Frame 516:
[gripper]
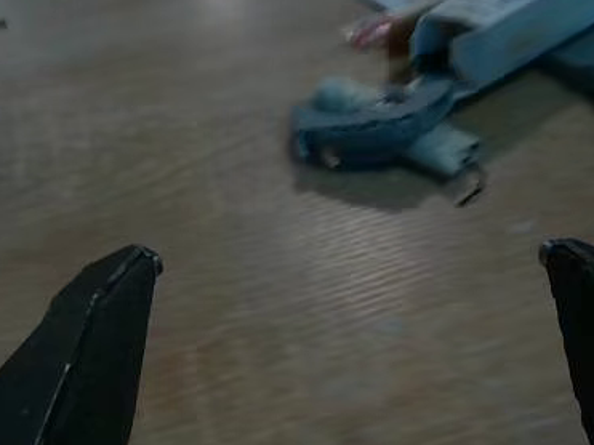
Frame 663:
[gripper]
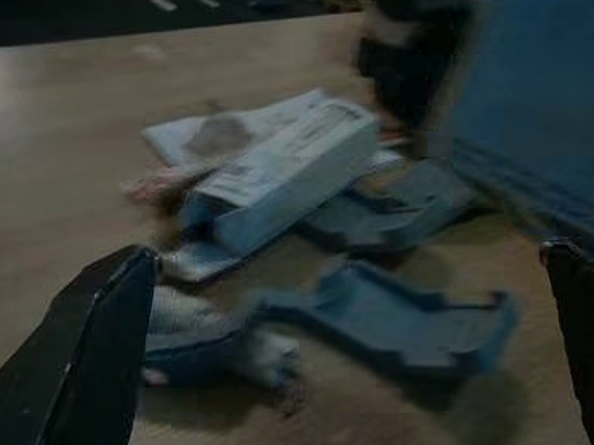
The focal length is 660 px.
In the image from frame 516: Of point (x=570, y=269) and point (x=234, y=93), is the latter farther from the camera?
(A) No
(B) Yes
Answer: B
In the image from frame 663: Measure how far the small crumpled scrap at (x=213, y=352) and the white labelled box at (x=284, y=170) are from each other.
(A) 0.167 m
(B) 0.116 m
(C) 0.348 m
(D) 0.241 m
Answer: B
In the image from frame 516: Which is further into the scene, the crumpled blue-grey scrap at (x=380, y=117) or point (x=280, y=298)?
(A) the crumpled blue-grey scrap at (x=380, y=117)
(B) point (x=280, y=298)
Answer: A
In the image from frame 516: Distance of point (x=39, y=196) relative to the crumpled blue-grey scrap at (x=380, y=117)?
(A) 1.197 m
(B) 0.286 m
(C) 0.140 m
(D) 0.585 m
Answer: C
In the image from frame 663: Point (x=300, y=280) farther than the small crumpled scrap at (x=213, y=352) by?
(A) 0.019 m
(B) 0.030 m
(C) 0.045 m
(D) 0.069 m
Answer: D
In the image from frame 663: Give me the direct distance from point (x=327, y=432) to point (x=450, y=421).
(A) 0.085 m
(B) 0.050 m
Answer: B
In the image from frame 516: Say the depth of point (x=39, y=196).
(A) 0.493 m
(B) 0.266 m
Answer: B
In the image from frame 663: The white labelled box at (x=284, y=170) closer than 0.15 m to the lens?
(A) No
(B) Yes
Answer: A
